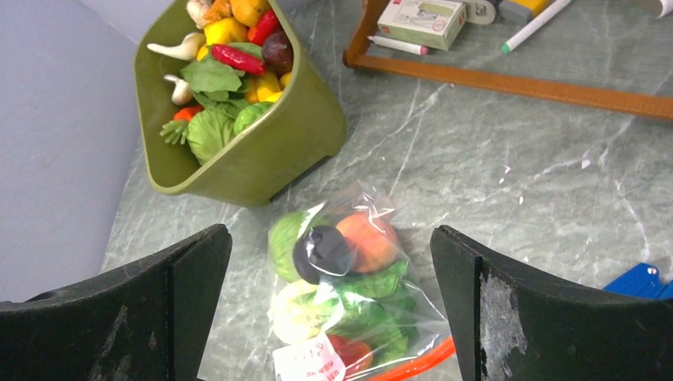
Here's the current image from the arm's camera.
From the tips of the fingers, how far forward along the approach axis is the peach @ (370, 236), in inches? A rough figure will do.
5 in
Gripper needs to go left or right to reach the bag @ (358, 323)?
Right
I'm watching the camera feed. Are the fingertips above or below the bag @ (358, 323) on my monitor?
Above
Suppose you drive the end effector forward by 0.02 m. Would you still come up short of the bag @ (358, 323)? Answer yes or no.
Yes
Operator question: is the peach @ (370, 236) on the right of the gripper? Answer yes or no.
Yes
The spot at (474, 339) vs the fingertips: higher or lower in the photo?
Lower
